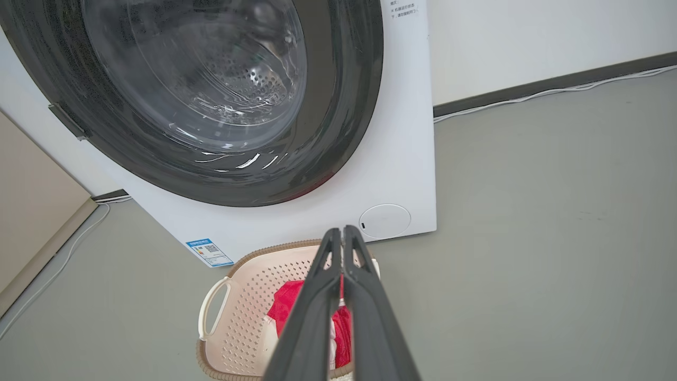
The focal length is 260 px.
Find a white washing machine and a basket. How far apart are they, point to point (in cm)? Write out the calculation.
White washing machine: at (245, 105), depth ≈ 42.8 cm
Basket: at (234, 345), depth ≈ 46.8 cm
Offset across the image ≈ 42.4 cm
Depth offset = 46.8 - 42.8 = 4.0 cm
Total distance = sqrt(offset across the image^2 + depth offset^2) = sqrt(42.4^2 + 4.0^2) = 42.6 cm
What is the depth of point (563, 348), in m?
0.39
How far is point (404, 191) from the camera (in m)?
0.52
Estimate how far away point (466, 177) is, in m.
0.70
